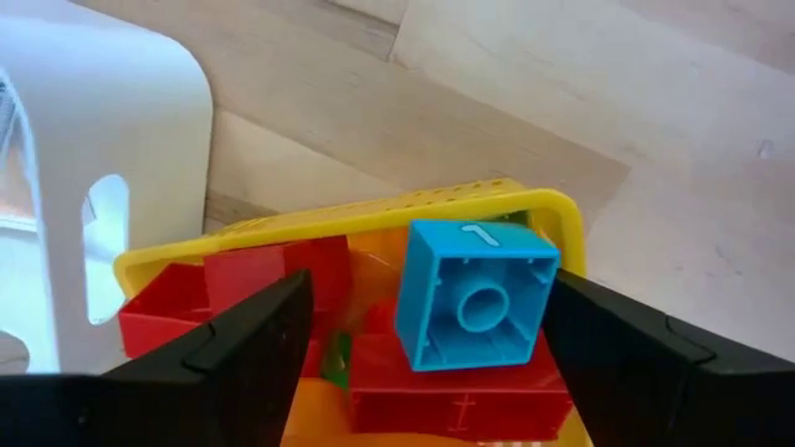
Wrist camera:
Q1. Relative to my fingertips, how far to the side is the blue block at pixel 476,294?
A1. 0.9 cm right

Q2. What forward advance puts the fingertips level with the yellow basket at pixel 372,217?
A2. 0.8 cm

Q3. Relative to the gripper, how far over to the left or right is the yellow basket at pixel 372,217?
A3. 1.7 cm left

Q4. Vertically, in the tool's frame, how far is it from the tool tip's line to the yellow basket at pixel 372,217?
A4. 1.8 cm up

